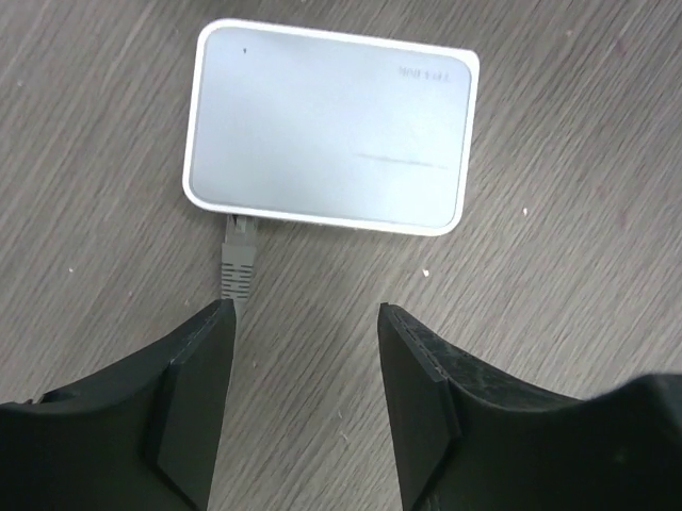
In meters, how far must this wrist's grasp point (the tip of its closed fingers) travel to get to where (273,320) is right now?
0.045

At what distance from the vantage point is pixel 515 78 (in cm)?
19.6

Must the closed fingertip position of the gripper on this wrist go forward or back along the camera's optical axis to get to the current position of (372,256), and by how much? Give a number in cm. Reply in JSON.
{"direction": "forward", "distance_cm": 4.4}

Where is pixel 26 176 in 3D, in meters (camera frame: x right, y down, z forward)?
(-0.128, -0.032, 0.178)

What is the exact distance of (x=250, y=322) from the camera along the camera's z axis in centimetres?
18.9

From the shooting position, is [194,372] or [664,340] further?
[664,340]

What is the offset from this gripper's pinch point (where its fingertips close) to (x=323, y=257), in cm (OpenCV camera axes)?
(0.5, -1.8, 4.2)

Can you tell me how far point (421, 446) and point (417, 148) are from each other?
111 mm

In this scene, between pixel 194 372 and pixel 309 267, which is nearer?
pixel 194 372

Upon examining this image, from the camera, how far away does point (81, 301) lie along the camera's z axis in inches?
7.17

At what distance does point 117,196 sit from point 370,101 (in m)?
0.107

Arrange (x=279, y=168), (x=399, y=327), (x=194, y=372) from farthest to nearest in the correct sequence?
(x=279, y=168) → (x=399, y=327) → (x=194, y=372)

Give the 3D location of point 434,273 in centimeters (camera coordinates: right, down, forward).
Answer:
(3.9, 0.7, 19.6)

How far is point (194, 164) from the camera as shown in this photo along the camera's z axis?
0.163m

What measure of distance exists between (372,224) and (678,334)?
147 mm

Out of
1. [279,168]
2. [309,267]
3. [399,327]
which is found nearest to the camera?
[399,327]

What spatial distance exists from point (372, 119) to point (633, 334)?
0.147 m

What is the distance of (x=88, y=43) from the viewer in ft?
0.586

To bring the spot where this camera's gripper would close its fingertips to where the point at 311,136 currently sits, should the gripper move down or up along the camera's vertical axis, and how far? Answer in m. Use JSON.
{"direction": "up", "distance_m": 0.062}

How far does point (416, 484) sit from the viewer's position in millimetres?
95

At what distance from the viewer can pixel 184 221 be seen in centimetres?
18.5

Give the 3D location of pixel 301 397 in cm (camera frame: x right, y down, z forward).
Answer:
(-1.7, 6.0, 19.2)

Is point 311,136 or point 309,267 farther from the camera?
point 309,267

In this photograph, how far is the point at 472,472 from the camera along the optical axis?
0.210ft

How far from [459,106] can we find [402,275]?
0.069m

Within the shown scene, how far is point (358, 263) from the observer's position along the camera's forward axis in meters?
0.193

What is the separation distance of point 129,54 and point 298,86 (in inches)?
2.94
